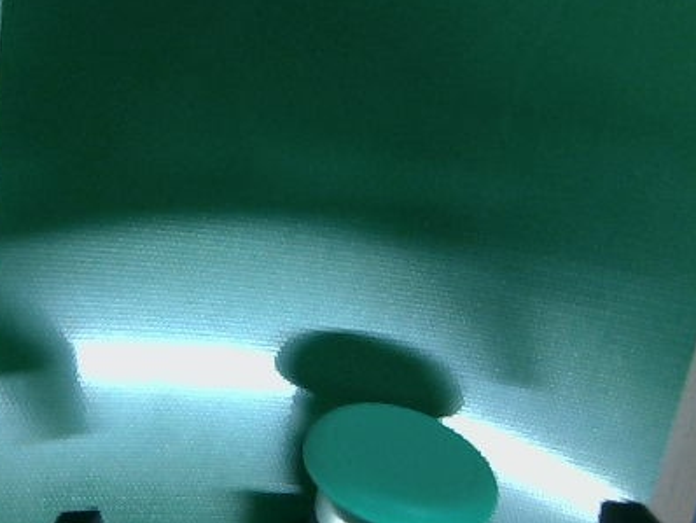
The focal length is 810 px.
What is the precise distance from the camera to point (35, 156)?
147 mm

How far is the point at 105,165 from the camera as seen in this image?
150mm

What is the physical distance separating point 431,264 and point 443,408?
32mm

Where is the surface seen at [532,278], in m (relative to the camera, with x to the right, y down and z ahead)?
(0.037, 0.003, 0.170)

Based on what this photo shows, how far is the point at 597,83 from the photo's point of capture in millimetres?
160

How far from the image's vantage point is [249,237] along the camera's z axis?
15.8 cm

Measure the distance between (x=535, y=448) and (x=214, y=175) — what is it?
3.59 inches

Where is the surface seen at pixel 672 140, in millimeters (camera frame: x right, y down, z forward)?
(64, -24, 166)

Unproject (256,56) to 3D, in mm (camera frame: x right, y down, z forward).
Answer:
(-17, -38, 149)

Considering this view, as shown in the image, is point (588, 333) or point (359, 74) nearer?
point (359, 74)

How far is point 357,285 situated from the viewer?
165mm

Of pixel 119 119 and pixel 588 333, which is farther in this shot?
pixel 588 333

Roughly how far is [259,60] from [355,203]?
1.31 inches

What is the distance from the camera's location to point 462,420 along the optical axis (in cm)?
17.6

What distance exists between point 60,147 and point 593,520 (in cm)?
14.0

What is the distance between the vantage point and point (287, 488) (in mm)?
175

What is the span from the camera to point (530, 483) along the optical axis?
0.600 ft

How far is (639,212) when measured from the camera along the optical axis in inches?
6.65

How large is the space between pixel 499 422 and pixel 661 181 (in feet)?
0.197
